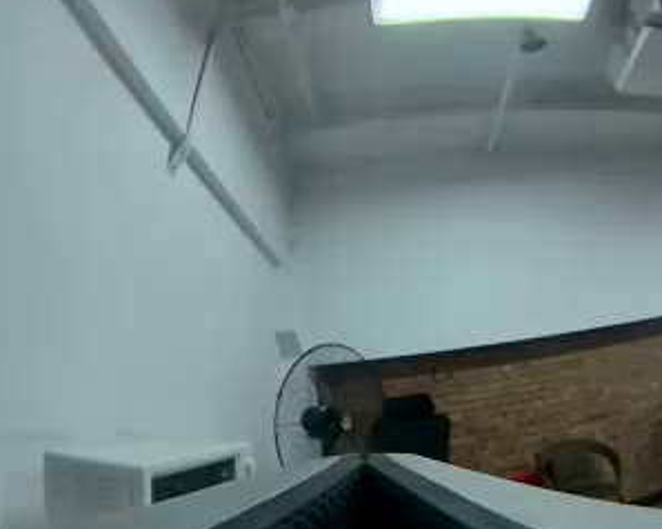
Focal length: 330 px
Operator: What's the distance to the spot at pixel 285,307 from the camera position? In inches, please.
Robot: The camera is 94.3 inches from the spot at pixel 285,307.
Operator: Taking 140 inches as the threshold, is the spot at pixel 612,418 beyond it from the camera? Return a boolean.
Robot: false
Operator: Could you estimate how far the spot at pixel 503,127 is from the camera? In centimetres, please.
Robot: Approximately 246.6 centimetres.
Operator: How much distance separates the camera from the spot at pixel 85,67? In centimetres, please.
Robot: 81.3 centimetres or so.
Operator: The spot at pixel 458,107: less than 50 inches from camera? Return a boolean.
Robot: false
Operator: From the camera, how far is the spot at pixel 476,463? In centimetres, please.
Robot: Maybe 188.3 centimetres.
